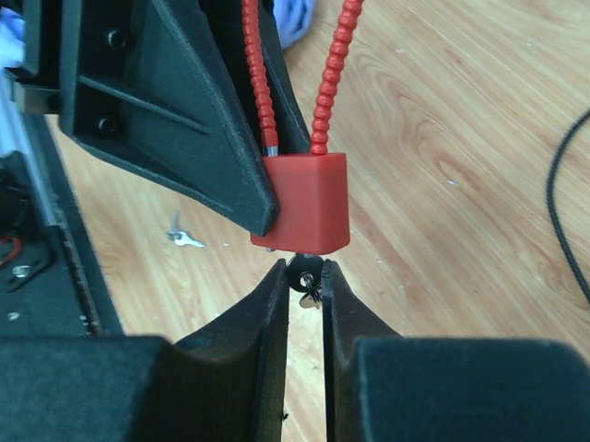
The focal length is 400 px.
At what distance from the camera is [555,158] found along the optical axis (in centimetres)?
32.5

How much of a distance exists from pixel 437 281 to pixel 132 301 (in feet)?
1.02

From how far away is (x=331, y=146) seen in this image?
1.345ft

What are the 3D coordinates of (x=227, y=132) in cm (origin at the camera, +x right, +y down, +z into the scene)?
(-2.1, -2.7, 12.4)

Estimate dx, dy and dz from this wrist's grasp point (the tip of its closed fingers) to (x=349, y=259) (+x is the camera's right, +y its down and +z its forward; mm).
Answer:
(46, 17, 215)

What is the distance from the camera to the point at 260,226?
0.415ft

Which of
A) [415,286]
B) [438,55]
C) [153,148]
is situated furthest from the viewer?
[438,55]

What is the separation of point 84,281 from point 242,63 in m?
0.41

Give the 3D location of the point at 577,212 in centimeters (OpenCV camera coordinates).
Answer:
(23.3, -0.7, 30.8)

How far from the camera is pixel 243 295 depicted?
0.39 metres

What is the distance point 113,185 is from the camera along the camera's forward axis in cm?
49.9

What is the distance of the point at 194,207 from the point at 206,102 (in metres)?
0.33

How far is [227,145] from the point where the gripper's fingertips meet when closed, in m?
0.06

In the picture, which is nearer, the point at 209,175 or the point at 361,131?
the point at 209,175

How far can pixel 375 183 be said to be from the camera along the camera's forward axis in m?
0.38

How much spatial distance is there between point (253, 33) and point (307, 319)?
0.27 meters

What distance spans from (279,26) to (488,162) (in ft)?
0.88

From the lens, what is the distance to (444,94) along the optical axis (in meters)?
0.38

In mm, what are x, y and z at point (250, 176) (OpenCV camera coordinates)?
(-14, -14, 124)

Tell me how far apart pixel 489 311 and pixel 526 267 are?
0.05 meters

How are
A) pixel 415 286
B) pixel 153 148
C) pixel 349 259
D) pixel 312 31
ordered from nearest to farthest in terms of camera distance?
pixel 153 148, pixel 415 286, pixel 349 259, pixel 312 31

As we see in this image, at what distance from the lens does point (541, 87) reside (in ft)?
1.15

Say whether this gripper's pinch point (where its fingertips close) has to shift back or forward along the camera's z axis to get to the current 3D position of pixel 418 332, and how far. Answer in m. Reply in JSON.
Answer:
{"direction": "forward", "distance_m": 0.174}

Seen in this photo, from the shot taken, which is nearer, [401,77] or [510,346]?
[510,346]

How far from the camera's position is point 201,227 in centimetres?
43.3

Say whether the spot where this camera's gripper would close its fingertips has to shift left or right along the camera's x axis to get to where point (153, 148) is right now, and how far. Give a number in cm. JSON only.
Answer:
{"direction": "left", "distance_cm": 5.6}

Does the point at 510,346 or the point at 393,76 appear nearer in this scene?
the point at 510,346
